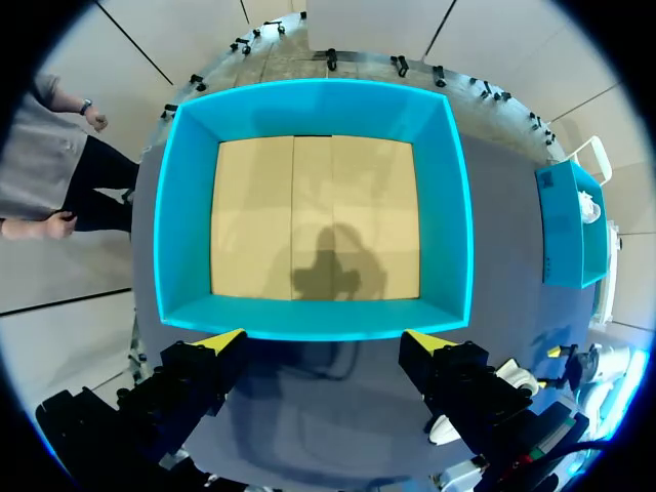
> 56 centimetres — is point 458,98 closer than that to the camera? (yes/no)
No.
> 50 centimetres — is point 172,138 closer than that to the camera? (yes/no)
Yes.
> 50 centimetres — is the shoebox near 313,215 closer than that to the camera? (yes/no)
Yes.
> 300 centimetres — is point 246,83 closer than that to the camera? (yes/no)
Yes.
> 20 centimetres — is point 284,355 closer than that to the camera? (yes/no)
No.
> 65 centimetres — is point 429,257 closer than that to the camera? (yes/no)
Yes.
